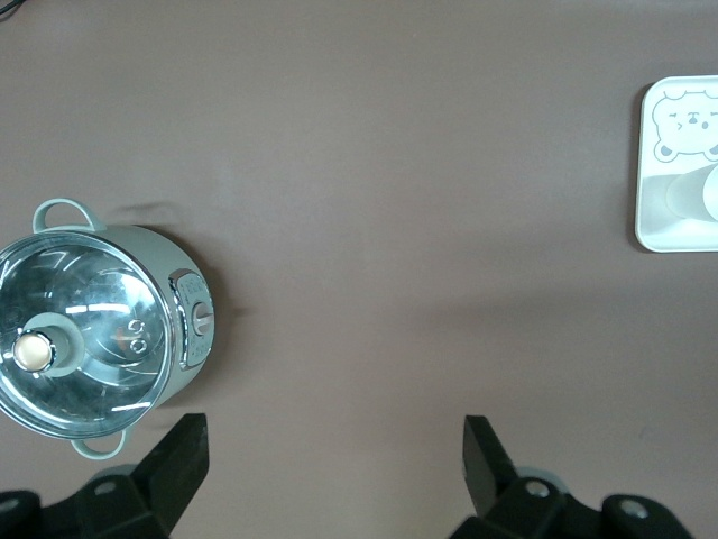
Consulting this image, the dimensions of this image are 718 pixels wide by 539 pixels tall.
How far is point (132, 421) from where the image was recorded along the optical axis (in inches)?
19.72

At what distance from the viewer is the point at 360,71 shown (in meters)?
0.568

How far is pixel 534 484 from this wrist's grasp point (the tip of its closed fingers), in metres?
0.081

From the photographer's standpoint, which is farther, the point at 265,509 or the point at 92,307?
the point at 265,509

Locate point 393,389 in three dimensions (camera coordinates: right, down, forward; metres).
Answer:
(0.043, 0.162, 0.615)

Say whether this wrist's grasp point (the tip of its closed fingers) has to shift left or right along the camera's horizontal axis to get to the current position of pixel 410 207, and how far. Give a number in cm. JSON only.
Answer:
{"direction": "right", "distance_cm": 7.4}

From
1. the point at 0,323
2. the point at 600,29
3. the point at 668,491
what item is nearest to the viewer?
the point at 0,323

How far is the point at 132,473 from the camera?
0.382 ft

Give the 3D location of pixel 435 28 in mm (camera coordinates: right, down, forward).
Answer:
(95, -318, 559)

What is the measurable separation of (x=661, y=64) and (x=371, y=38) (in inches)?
14.69

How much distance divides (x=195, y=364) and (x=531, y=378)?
17.78 inches

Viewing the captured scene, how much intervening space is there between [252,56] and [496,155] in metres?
0.348

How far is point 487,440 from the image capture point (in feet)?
0.423

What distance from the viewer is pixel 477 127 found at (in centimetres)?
57.1

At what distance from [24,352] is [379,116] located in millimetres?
486

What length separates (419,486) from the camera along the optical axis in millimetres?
630

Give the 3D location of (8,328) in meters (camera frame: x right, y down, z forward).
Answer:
(-0.402, 0.061, 0.489)

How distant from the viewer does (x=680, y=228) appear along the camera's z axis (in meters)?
0.573

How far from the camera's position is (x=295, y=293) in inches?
23.87

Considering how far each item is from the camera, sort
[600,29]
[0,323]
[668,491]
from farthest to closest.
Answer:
[668,491]
[600,29]
[0,323]

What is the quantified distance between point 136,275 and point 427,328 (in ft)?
1.233

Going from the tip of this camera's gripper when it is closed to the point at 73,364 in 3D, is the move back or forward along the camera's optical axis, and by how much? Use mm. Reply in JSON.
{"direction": "forward", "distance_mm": 296}

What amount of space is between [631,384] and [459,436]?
0.249m

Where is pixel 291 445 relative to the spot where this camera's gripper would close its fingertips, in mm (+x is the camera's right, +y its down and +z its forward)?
(-94, 186, 467)

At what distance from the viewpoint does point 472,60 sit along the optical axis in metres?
0.561

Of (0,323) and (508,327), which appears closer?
(0,323)
